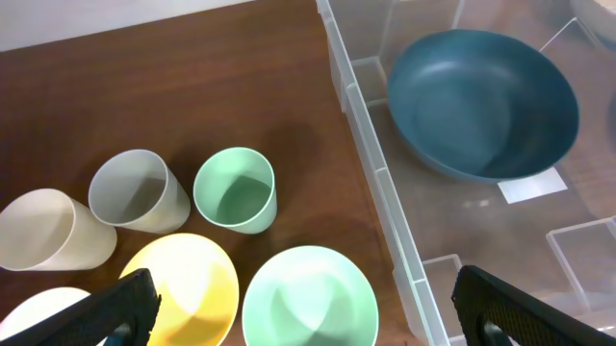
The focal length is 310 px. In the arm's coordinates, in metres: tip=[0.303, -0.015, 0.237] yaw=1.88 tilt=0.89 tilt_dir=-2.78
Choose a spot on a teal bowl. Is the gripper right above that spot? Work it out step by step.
Teal bowl: pixel (311, 308)
Going straight down, the gripper lands at: (323, 308)
Gap right in the image ≈ -0.013 m
Gap up in the image ≈ 0.000 m
Image right, in the arm's axes = (cos(yaw), sin(yaw)) = (cos(1.88), sin(1.88)) = (-0.304, 0.953)
Image up, in the arm's axes = (-sin(yaw), cos(yaw)) = (-0.953, -0.304)
Move = gap right × image right + gap up × image up = -0.013 × (-0.304, 0.953) + 0.000 × (-0.953, -0.304) = (0.004, -0.012) m
Goal = tip + move = (0.303, -0.015) + (0.004, -0.012) = (0.307, -0.027) m
Length of the move = √(0.004² + (-0.012)²) = 0.013 m
Lined up (within 0.02 m)? 0.013 < 0.02, so yes
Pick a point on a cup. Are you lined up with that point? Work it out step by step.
Cup: pixel (234, 192)
Going straight down, the gripper lands at: (323, 308)
Gap right in the image ≈ -0.101 m
Gap up in the image ≈ 0.123 m
Image right, in the arm's axes = (cos(yaw), sin(yaw)) = (cos(1.88), sin(1.88)) = (-0.304, 0.953)
Image up, in the arm's axes = (-sin(yaw), cos(yaw)) = (-0.953, -0.304)
Move = gap right × image right + gap up × image up = -0.101 × (-0.304, 0.953) + 0.123 × (-0.953, -0.304) = (-0.087, -0.134) m
Goal = tip + move = (0.303, -0.015) + (-0.087, -0.134) = (0.216, -0.149) m
Length of the move = √((-0.087)² + (-0.134)²) = 0.160 m
Lined up (within 0.02 m)? 0.160 ≥ 0.02, so no
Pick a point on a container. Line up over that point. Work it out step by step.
Container: pixel (454, 226)
Going straight down, the gripper lands at: (323, 308)
Gap right in the image ≈ 0.145 m
Gap up in the image ≈ 0.084 m
Image right, in the arm's axes = (cos(yaw), sin(yaw)) = (cos(1.88), sin(1.88)) = (-0.304, 0.953)
Image up, in the arm's axes = (-sin(yaw), cos(yaw)) = (-0.953, -0.304)
Move = gap right × image right + gap up × image up = 0.145 × (-0.304, 0.953) + 0.084 × (-0.953, -0.304) = (-0.124, 0.113) m
Goal = tip + move = (0.303, -0.015) + (-0.124, 0.113) = (0.179, 0.098) m
Length of the move = √((-0.124)² + 0.113²) = 0.168 m
Already lined up (within 0.02 m)? 0.168 ≥ 0.02, so no
